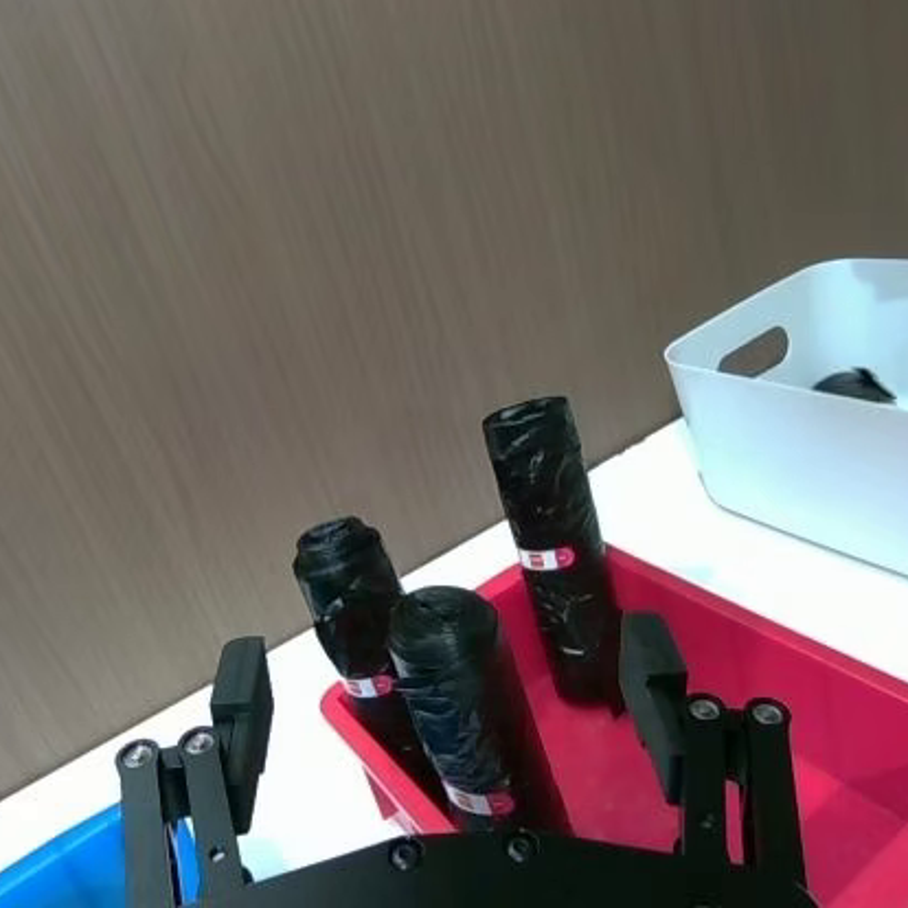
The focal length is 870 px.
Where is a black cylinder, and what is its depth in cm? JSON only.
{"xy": [461, 687], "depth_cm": 29.4}
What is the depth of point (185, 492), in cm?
55.9
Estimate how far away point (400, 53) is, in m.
0.570
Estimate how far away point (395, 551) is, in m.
0.639
